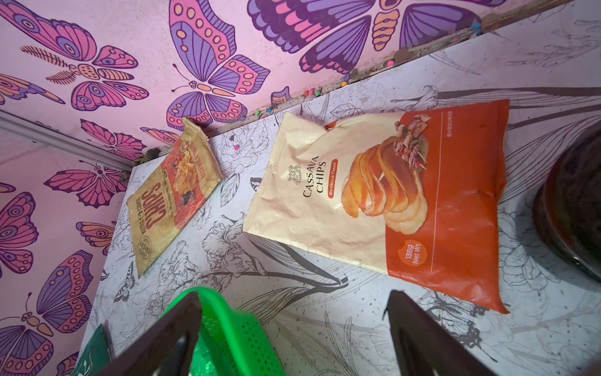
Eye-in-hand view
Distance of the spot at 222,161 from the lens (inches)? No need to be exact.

18 inches

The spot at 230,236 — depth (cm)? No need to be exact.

37 centimeters

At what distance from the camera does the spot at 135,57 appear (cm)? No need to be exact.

35 centimeters

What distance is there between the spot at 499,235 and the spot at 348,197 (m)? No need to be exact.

0.15 meters

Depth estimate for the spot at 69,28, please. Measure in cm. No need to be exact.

32 centimeters

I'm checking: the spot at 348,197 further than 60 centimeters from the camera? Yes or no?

no

